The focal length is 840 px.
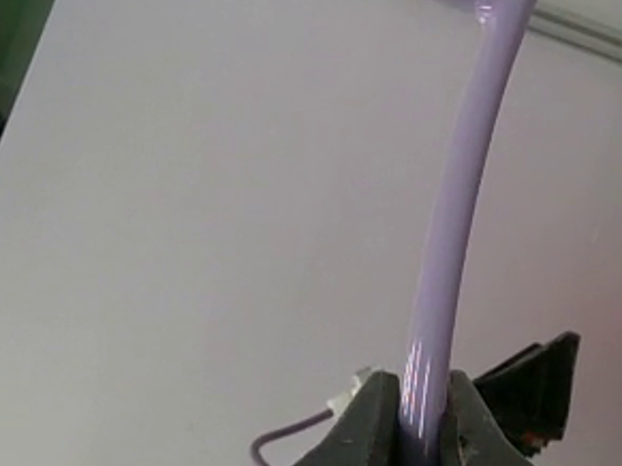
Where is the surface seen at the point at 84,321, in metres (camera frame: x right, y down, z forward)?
(-0.233, 0.094, 0.917)

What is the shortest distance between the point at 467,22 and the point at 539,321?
0.37m

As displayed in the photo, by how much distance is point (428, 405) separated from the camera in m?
0.11

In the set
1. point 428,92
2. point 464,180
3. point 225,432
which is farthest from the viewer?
point 428,92

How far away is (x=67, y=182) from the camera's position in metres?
0.94

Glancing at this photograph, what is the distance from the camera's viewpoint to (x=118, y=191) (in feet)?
3.08

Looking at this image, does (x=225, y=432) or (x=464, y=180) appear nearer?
(x=464, y=180)

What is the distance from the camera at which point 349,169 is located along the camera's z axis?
3.154ft

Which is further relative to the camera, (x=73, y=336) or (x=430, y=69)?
(x=430, y=69)

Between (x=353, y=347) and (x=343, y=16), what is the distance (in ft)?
1.25

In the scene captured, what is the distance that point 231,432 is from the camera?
2.996 feet

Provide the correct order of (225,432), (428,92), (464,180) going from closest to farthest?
1. (464,180)
2. (225,432)
3. (428,92)

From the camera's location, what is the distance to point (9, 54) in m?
2.35

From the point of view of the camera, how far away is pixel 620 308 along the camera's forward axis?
38.38 inches

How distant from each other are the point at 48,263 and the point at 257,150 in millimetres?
250

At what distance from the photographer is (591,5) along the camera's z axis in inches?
37.32

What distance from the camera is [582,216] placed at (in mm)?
984

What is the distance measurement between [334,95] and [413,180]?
0.13m

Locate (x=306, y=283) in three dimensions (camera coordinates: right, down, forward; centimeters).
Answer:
(-0.3, 5.6, 94.1)

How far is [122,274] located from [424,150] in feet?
1.18

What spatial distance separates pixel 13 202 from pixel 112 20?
0.22 m

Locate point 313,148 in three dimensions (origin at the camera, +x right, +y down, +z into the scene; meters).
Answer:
(0.005, -0.095, 0.961)

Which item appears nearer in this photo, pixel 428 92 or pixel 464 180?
pixel 464 180
